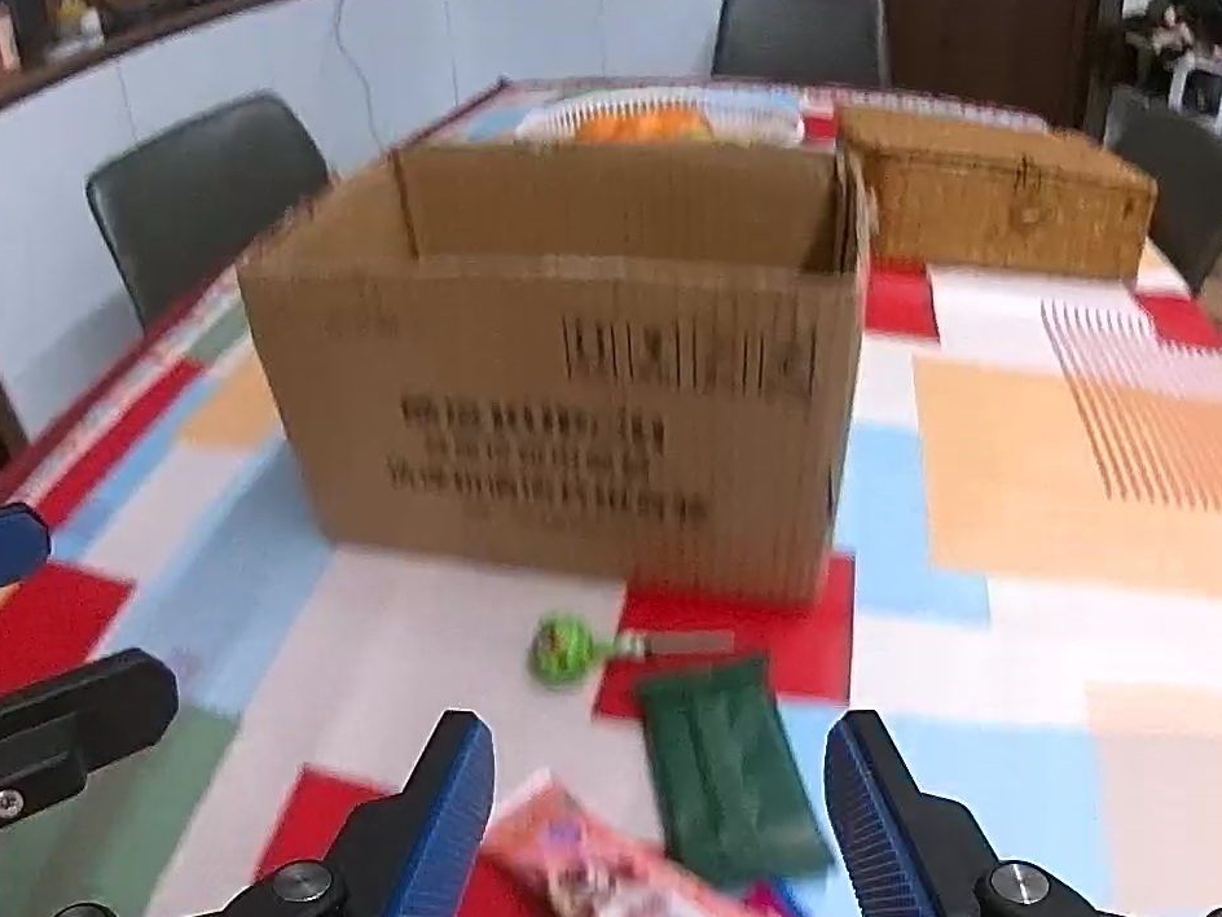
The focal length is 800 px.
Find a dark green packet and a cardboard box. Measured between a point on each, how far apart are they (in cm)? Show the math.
Dark green packet: at (737, 817), depth: about 25.0 cm
Cardboard box: at (593, 362), depth: about 26.0 cm
Offset across the image: about 15.8 cm
Depth offset = 26.0 - 25.0 = 1.0 cm
Distance = sqrt(offset across the image^2 + depth offset^2) = sqrt(15.8^2 + 1.0^2) = 15.8 cm
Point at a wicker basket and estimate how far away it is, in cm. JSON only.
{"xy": [1053, 203], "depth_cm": 53.3}
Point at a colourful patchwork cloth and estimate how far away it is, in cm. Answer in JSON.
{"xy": [1097, 595], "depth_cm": 32.7}
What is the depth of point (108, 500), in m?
0.400
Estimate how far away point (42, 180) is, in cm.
80.7
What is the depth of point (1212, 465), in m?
0.393
